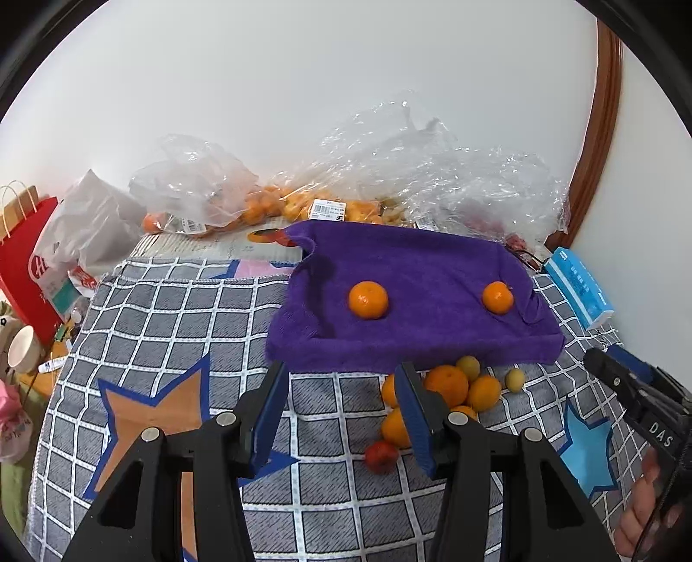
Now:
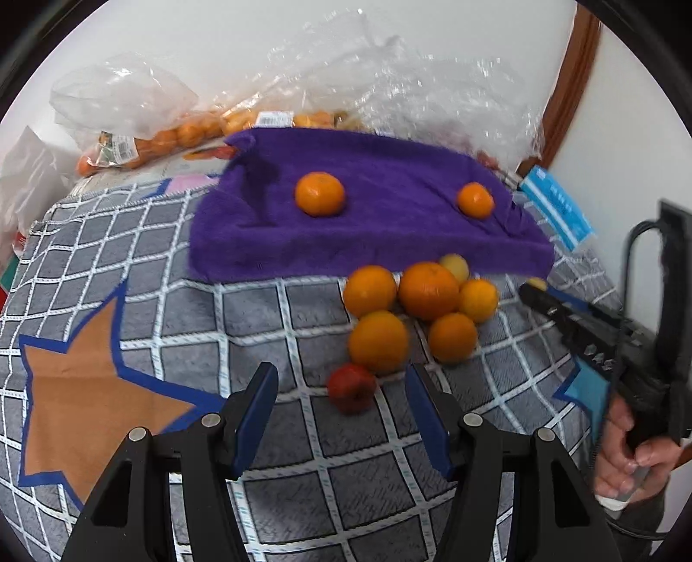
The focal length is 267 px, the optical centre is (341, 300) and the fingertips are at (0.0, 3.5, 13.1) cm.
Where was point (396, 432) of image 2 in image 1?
[408, 488]
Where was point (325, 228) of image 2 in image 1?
[373, 342]
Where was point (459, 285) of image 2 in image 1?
[469, 383]
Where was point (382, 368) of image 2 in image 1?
[403, 443]
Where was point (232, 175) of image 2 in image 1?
[298, 281]
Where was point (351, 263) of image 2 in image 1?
[390, 364]
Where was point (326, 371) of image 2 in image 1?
[364, 444]
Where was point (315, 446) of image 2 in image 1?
[353, 492]
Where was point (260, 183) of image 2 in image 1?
[318, 282]
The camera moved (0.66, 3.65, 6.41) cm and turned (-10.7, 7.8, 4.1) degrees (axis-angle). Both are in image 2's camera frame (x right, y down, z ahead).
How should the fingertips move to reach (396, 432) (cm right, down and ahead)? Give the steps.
In image 1: (408, 488)
Lens distortion: too large to triangulate
Estimated depth ≈ 12.8 cm
Right of the camera ≈ 3.0 cm
Down from the camera ≈ 7.1 cm
From the fingertips = (right, down, depth) − fingertips = (3.0, 7.1, 12.8) − (0.0, 3.5, 13.1) = (3.0, 3.6, -0.3) cm
Between the fingers? no
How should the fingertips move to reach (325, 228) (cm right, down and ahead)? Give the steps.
In image 1: (373, 342)
Lens distortion: small
Without the rotation = (373, 342) rotated by (10.7, -7.8, -4.1) degrees = (337, 291)
Parallax in y = 291 − 228 = 63 px
Pixels from centre = 291 − 300 = -9 px
Depth = (focal length × move down − pixels from centre × move ahead) / parallax = (267 × 3.65 − (-9) × 6.41) / 63 = (974.55 − (-57.69)) / 63 = 1032.24 / 63 = 16.4 cm
Right of the camera = (x − centre x) × depth / focal length = (325 − 341) × 16.4 / 267 = -1.0 cm
Down from the camera = (y − centre y) × depth / focal length = (228 − 300) × 16.4 / 267 = -4.4 cm
From the fingertips = (right, down, depth) − fingertips = (-1.0, -4.4, 16.4) − (0.0, 3.5, 13.1) = (-1.0, -7.9, 3.3) cm
Between the fingers? no
